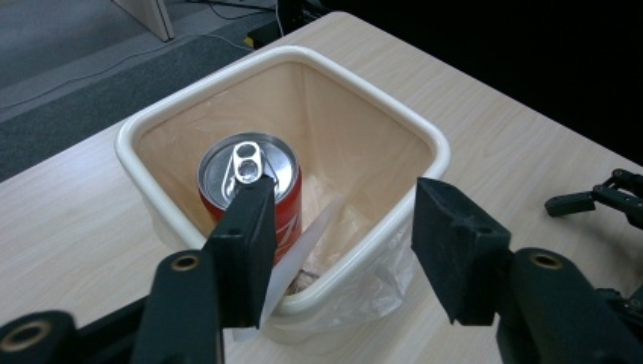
Which has the larger depth value, the red can at (284, 211) or the surface at (519, 109)?
Answer: The surface at (519, 109).
How far is the surface at (486, 149) away from the red can at (284, 211) in meters?
Answer: 0.325 metres.
How far is the surface at (583, 185) from the surface at (78, 219) in meters?
Answer: 0.552 metres.
Say the depth of the surface at (583, 185). I need it in meters.
Answer: 0.381 metres.
Estimate the distance between the camera and the surface at (146, 226). I need it in meters.
Answer: 0.321 metres.
Depth reading at the surface at (37, 70) in meters?
Answer: 1.395 metres.
How far from the surface at (519, 109) is the surface at (146, 226) in meters?
Answer: 0.484 metres.
Let me know how far beyond the surface at (249, 103) the surface at (486, 149) sits along the viewing direction. I need it in meters.
Answer: 0.149 metres.
